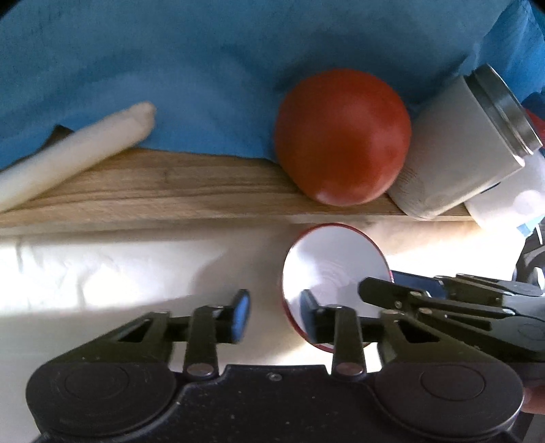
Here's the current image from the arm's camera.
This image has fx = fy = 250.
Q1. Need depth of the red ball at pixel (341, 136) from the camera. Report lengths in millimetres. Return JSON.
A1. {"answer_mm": 106}

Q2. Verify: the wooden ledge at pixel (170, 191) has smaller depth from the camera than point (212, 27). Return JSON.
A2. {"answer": false}

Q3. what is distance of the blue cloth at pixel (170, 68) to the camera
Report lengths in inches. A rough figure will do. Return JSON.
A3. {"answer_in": 4}

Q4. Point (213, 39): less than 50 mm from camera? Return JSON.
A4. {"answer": false}

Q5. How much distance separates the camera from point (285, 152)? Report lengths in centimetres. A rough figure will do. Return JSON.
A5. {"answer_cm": 13}

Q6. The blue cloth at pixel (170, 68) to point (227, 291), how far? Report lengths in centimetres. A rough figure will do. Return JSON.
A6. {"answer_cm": 15}

